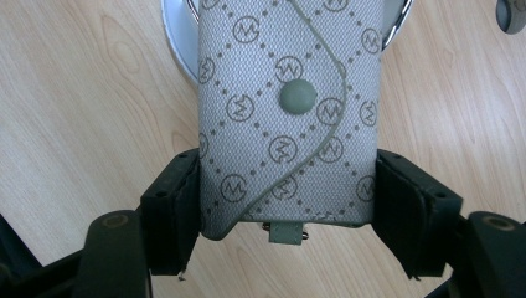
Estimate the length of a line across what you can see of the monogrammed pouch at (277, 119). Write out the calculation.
Physical size ≈ 5.4 cm
Edge pixels: (200, 119), (376, 119)
Size in pixels = 376 - 200 = 176 px
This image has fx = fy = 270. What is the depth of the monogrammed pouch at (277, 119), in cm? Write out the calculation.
Distance = focal length × physical size / size in pixels = 270 × 5.4 / 176 = 8.3 cm
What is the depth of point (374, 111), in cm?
8.2
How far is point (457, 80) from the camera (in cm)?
28.8
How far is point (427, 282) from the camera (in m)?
0.309
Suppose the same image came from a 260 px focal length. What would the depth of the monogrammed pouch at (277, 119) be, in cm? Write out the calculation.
Distance = focal length × physical size / size in pixels = 260 × 5.4 / 176 = 8.0 cm
